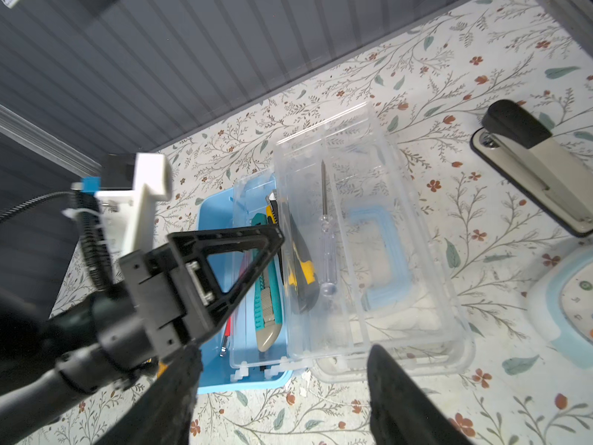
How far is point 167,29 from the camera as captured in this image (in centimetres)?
49.0

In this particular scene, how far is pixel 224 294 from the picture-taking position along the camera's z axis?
6.59 inches

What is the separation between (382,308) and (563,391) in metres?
0.156

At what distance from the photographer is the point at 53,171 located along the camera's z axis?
71.8 centimetres

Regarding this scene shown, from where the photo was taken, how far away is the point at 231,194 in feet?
1.371

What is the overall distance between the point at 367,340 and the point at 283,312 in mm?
95

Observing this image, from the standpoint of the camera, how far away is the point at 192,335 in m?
0.146

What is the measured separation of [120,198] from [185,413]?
15.6 cm

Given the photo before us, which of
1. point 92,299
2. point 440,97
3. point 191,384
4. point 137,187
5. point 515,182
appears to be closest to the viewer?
point 191,384

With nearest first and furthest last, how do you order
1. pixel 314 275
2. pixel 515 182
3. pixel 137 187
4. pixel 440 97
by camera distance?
pixel 137 187 < pixel 314 275 < pixel 515 182 < pixel 440 97

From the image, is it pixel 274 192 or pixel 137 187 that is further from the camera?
pixel 274 192

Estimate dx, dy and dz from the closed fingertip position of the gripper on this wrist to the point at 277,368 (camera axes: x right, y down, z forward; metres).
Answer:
(-0.014, 0.088, 0.157)

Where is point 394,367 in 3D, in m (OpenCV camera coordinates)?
(0.030, 0.042, 0.080)

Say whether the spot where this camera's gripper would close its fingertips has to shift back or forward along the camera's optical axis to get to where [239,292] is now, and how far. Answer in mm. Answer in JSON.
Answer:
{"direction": "forward", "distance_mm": 76}

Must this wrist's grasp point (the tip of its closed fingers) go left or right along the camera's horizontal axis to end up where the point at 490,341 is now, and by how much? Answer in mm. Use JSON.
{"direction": "right", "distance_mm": 201}

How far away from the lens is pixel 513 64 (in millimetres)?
368

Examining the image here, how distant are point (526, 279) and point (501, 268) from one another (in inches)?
0.82

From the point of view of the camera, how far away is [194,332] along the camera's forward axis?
14.7 centimetres

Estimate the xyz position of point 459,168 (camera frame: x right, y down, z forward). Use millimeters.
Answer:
(216, -68, 342)

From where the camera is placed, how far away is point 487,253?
294 mm

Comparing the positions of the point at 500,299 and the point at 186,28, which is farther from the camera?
the point at 186,28

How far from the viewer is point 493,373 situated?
0.834ft

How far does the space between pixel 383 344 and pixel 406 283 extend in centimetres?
7.3

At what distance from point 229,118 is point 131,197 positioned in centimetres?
49.7

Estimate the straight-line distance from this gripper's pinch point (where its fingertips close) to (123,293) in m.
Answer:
0.128

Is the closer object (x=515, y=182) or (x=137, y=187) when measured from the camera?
(x=137, y=187)

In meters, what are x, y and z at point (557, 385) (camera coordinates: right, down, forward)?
(0.230, 0.135, 0.236)
